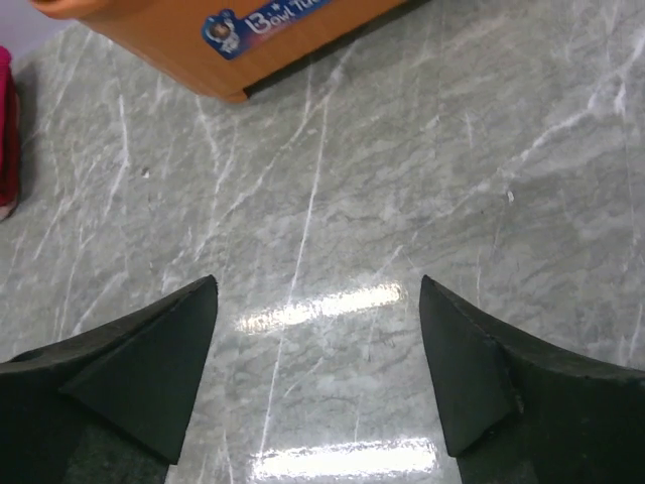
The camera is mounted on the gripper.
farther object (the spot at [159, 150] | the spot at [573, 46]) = The spot at [159, 150]
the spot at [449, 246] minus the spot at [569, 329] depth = 4.0 centimeters
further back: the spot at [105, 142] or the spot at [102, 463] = The spot at [105, 142]
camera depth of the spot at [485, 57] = 30.2 centimeters
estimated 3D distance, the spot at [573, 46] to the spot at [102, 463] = 34.6 centimeters
